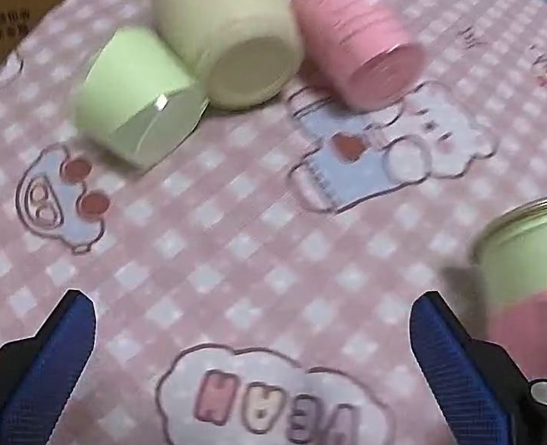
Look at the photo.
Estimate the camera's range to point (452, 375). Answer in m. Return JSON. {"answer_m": 0.094}
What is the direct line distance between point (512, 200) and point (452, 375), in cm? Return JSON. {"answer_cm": 19.3}
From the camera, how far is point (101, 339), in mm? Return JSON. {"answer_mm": 192}
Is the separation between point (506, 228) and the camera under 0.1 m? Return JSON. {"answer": false}
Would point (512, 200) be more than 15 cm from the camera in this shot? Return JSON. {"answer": true}
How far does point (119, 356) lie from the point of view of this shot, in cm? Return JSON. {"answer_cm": 19.0}
